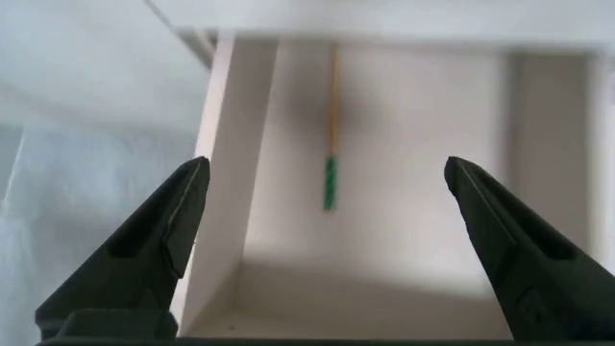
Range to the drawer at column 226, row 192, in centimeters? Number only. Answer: 32.0
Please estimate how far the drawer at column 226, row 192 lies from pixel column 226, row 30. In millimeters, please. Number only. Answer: 152
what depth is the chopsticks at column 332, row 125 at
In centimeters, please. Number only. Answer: 41.1
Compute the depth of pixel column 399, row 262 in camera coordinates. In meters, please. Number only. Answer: 0.374
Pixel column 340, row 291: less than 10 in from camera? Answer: No
